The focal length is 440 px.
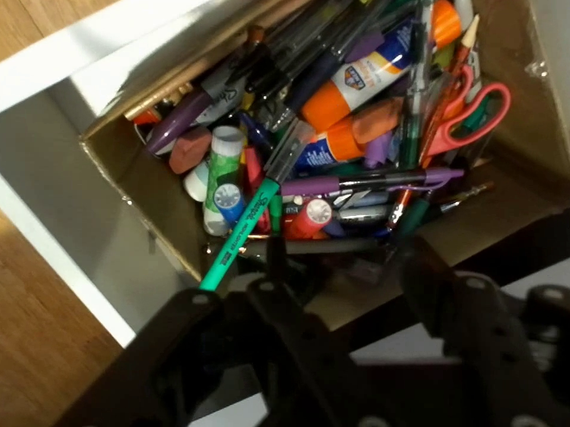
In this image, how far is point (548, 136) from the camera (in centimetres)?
27.2

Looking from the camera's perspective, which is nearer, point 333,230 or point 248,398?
point 248,398

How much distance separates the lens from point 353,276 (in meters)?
0.33

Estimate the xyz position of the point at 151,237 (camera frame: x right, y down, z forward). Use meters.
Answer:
(-0.109, 0.020, 0.351)

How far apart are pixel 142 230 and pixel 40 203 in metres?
0.11

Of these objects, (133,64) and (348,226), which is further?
(348,226)

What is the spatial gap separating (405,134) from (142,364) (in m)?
0.23

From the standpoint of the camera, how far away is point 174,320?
0.11 meters

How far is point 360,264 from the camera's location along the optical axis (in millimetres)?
322

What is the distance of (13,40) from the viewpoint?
1.943ft

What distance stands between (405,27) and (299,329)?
226 millimetres

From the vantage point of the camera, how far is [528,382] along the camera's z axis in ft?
0.27

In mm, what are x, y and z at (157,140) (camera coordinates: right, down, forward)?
(-77, -44, 261)

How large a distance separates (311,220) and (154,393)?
205 millimetres

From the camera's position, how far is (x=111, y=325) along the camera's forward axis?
0.27 m

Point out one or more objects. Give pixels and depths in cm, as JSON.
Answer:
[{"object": "purple pen", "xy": [312, 186], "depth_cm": 28.3}, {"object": "green highlighter", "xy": [242, 230], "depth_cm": 26.0}, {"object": "red-orange marker", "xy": [309, 219], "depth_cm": 28.2}, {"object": "glue stick", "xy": [366, 73], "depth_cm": 26.7}, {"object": "cardboard box", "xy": [517, 219], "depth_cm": 30.4}]

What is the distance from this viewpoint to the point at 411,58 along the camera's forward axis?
0.27 metres
